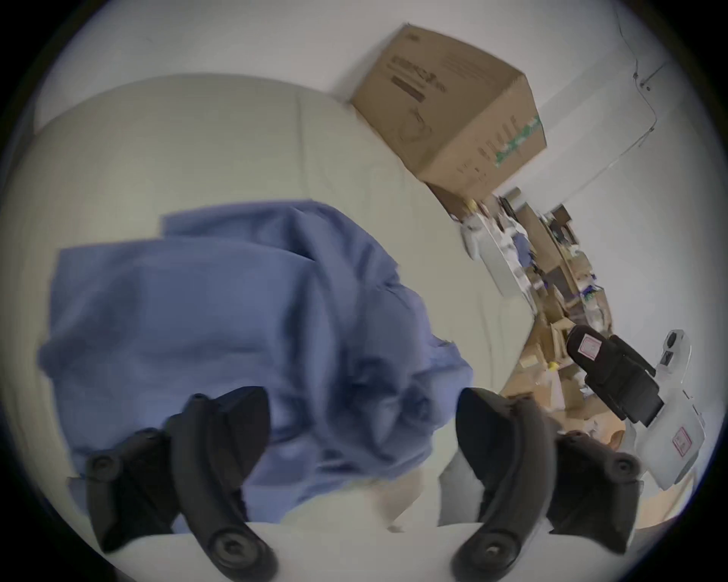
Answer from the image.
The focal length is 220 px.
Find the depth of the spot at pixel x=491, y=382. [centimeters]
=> 35.9 centimeters
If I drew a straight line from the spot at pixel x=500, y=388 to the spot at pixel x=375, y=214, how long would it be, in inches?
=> 17.3 inches
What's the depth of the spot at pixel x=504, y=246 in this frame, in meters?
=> 0.588 meters
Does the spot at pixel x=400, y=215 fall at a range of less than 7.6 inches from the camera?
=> no
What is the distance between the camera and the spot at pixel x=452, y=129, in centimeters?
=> 47.7 centimeters
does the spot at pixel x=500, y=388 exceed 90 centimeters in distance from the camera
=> no
